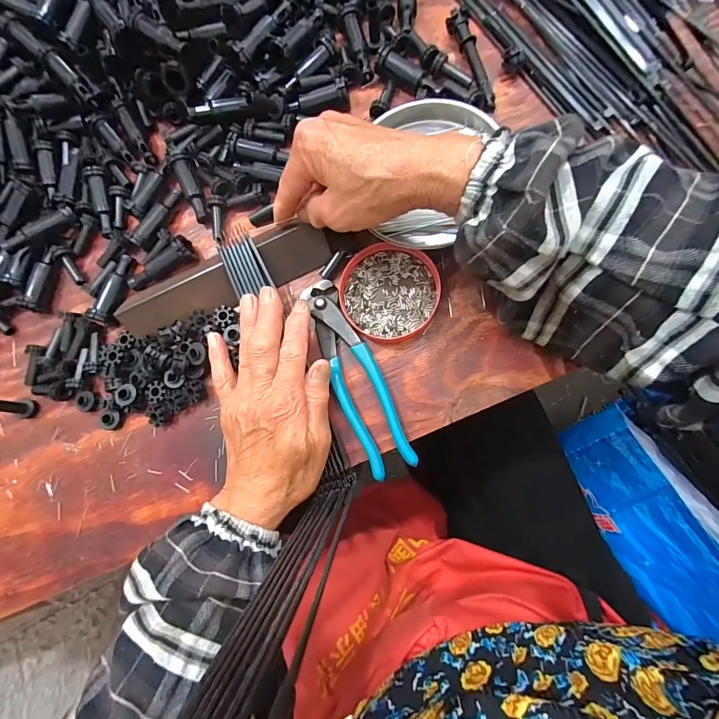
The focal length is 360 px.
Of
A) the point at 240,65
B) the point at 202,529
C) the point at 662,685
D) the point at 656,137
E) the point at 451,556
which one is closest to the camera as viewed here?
the point at 662,685

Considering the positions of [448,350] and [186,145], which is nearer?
[448,350]

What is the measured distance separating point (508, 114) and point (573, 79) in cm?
6.0

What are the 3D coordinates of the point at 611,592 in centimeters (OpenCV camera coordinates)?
(28.6, 26.5, 40.9)

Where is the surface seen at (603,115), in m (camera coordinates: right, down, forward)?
(0.202, -0.202, 0.298)

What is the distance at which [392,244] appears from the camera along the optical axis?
294mm

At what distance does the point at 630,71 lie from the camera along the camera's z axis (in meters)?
0.29

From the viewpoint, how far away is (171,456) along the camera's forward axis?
0.31m

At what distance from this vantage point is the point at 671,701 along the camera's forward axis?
0.15m

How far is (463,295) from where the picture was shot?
0.29m

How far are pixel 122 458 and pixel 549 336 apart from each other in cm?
36.5

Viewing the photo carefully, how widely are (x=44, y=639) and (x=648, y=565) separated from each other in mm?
1219

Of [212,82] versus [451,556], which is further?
[451,556]

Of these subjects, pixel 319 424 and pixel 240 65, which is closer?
pixel 319 424

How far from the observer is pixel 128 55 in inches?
13.67

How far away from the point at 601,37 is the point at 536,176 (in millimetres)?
253

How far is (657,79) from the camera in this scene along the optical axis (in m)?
0.28

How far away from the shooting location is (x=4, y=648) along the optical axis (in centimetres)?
56.8

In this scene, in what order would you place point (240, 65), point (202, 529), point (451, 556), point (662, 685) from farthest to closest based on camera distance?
point (451, 556)
point (240, 65)
point (202, 529)
point (662, 685)

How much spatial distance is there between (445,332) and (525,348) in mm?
62

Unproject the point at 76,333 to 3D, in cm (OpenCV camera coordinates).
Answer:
(-25.8, -2.4, 32.9)

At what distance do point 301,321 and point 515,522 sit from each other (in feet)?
1.34

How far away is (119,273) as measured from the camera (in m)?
0.33
